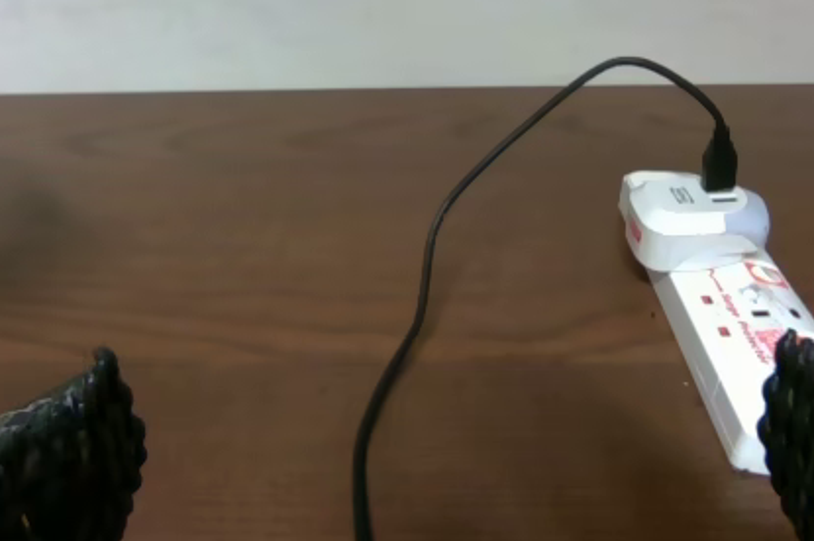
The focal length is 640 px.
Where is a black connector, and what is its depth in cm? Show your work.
Pixel: (720, 161)
Opposite edges: (719, 126), (719, 191)
Size in pixels = 191 − 126 = 65 px
Actual size ≈ 3.5 cm
Depth = focal length × actual size ÷ size in pixels = 640 × 3.5 ÷ 65 = 34.5 cm
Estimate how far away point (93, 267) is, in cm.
39.2
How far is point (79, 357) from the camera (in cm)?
32.8
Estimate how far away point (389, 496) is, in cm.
25.8
